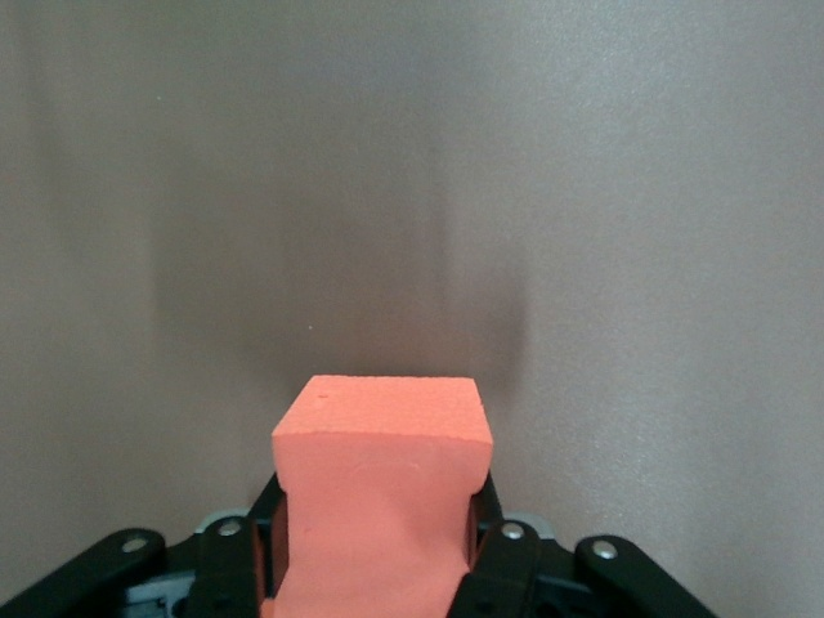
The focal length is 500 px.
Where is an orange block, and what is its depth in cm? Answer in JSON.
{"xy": [381, 457], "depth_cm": 12.9}
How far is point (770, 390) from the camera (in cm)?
17.6
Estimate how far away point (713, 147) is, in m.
0.172
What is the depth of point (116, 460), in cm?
21.4
